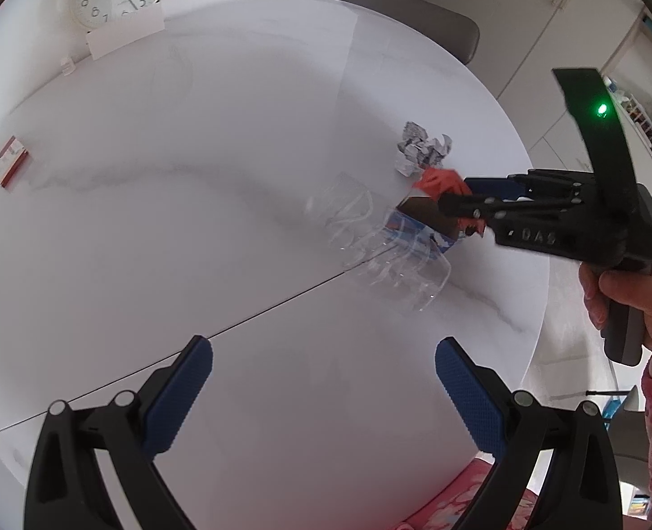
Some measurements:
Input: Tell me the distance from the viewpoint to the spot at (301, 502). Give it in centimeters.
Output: 16.7 centimeters
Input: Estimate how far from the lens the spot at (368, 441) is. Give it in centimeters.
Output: 19.5 centimeters
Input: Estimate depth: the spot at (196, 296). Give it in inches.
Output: 8.4 inches
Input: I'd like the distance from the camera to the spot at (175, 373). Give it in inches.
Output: 3.1 inches
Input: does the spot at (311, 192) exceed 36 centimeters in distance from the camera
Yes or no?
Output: no
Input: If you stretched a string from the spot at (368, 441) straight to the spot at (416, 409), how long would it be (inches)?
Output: 2.0 inches
